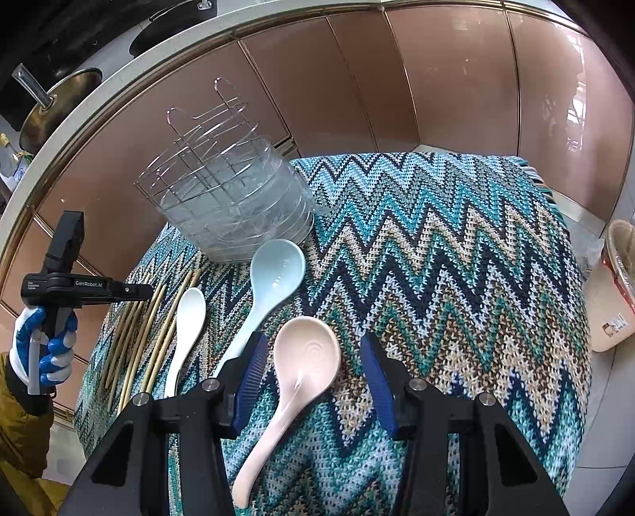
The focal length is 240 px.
- Any white spoon in view?
- yes
- Locate a pale blue spoon and estimate the distance from the camera (mm).
- (274, 278), 207mm
- Distance of the zigzag knitted cloth located at (457, 254) from the lens in mm?
- approx. 165mm
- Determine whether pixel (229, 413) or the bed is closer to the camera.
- bed not found
- So how far away from us is the pink spoon in this picture in mm?
- approx. 155mm
